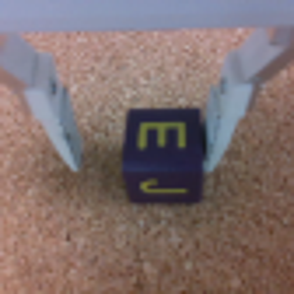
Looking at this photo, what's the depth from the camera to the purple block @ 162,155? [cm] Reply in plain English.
Looking through the camera, the purple block @ 162,155 is about 16.9cm away.

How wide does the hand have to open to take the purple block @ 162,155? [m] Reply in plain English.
The physical width of the purple block @ 162,155 comes out to 0.035m.

